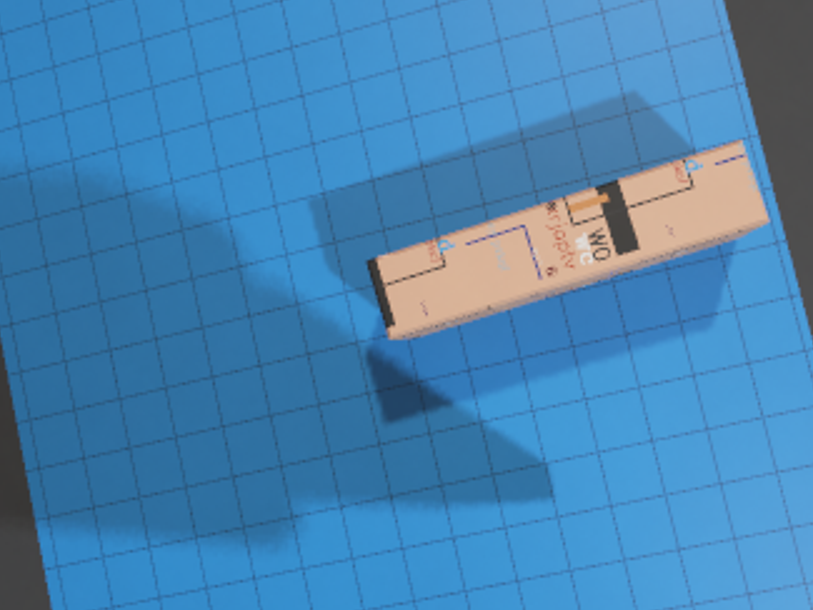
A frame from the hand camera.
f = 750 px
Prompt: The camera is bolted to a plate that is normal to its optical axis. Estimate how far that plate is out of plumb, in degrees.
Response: Approximately 78 deg.

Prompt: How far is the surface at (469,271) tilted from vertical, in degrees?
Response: Approximately 90 deg.

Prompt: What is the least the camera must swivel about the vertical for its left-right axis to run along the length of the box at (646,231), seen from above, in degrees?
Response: Approximately 17 deg.

